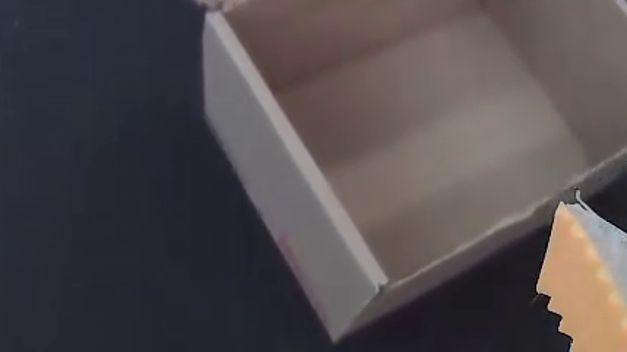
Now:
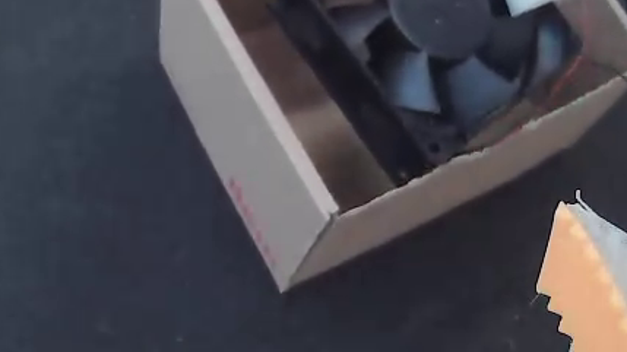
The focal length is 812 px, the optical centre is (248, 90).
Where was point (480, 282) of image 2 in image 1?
[525, 328]
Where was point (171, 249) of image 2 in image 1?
[224, 310]
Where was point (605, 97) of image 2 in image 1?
out of view
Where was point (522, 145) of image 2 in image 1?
[565, 198]
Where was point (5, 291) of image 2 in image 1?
out of view
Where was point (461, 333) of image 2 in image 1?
out of view
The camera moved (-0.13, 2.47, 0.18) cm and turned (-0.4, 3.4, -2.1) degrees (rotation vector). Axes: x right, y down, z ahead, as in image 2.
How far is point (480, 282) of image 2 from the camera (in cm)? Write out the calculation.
Match in image 1: (525, 328)
Lens distortion: too large to triangulate
Depth ≈ 35.0 cm
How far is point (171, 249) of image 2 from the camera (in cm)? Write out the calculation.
Match in image 1: (224, 310)
Lens distortion: too large to triangulate
Depth ≈ 33.9 cm
